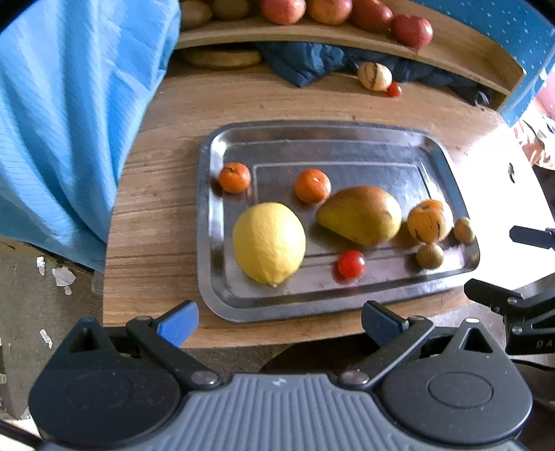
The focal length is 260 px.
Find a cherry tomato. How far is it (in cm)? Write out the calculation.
Location: (351, 265)
Edge pixels: (351, 249), (351, 278)
Size in the image = 278 - 249 = 29 px
Actual size ≈ 2.5 cm
Distance from the camera = focal length · actual size / size in the image = 260 · 2.5 / 29 = 22.4 cm
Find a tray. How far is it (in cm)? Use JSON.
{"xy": [407, 163], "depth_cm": 27.7}
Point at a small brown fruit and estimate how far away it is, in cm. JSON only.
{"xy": [430, 256], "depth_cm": 21.3}
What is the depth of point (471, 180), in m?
0.282
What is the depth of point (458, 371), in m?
0.053
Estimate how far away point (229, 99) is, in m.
0.293
